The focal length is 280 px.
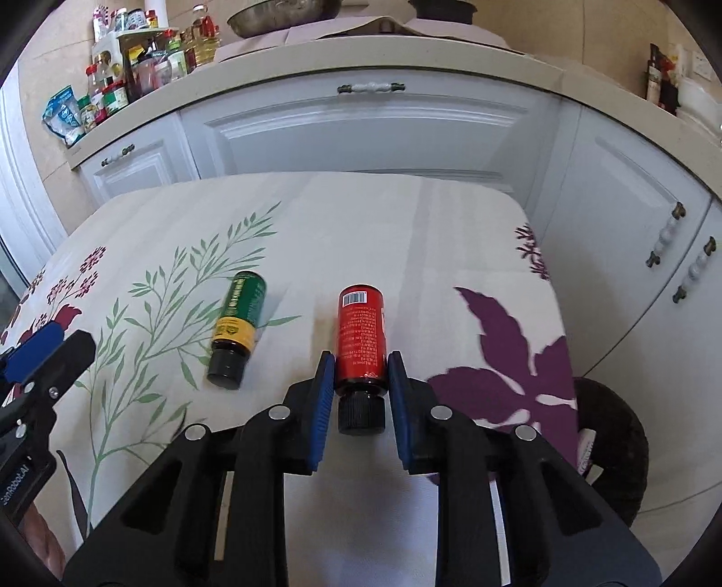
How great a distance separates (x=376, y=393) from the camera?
0.354 feet

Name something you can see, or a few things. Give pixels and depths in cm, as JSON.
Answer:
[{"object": "black cap", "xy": [362, 414], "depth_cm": 10.1}, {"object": "flower-cloth desk", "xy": [362, 226], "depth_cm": 22.1}]

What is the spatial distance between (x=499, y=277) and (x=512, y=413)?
0.095m

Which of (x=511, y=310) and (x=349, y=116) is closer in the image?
(x=511, y=310)

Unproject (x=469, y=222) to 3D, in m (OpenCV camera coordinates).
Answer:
(0.091, -0.058, 0.220)

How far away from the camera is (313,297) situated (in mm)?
172

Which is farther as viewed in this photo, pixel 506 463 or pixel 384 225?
pixel 384 225

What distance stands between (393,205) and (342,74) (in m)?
0.333

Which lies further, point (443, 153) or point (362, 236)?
point (443, 153)

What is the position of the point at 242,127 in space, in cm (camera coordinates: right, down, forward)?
(-23.5, -32.0, 43.9)

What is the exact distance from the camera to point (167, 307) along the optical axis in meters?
0.173

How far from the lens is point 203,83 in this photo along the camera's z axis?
34.0 cm

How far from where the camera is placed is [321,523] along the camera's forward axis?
0.086 m

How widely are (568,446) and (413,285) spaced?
135 millimetres

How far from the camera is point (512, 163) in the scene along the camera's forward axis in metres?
0.508

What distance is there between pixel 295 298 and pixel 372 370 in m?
0.083

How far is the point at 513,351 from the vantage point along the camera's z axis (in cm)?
13.6

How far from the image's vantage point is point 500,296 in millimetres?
163
